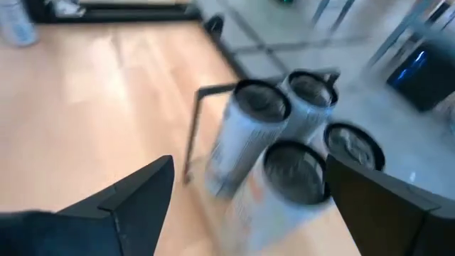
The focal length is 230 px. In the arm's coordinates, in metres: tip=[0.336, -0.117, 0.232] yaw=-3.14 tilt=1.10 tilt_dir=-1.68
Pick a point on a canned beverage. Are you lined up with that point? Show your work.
Canned beverage: pixel (350, 143)
Spot straight below the gripper: below the picture
Error right in the picture ≈ 0.104 m
Error up in the picture ≈ 0.061 m
Picture right, in the arm's axes = (cos(yaw), sin(yaw)) = (cos(-3.14), sin(-3.14)) = (-1.000, -0.002)
Picture up, in the arm's axes = (-sin(yaw), cos(yaw)) = (0.002, -1.000)
Move = error right × picture right + error up × picture up = 0.104 × (-1.000, -0.002) + 0.061 × (0.002, -1.000) = (-0.104, -0.061) m
Target = tip + move = (0.336, -0.117) + (-0.104, -0.061) = (0.232, -0.178) m
Distance to move = √((-0.104)² + (-0.061)²) = 0.121 m
Lined up (within 0.02 m)? 0.121 ≥ 0.02, so no
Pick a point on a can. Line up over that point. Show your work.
Can: pixel (257, 113)
Spot straight below the gripper: below the picture
Error right in the picture ≈ 0.023 m
Error up in the picture ≈ 0.078 m
Picture right, in the arm's axes = (cos(yaw), sin(yaw)) = (cos(-3.14), sin(-3.14)) = (-1.000, -0.002)
Picture up, in the arm's axes = (-sin(yaw), cos(yaw)) = (0.002, -1.000)
Move = error right × picture right + error up × picture up = 0.023 × (-1.000, -0.002) + 0.078 × (0.002, -1.000) = (-0.023, -0.078) m
Target = tip + move = (0.336, -0.117) + (-0.023, -0.078) = (0.313, -0.195) m
Distance to move = √((-0.023)² + (-0.078)²) = 0.081 m
Lined up to begin with (within 0.02 m)? 0.081 ≥ 0.02, so no
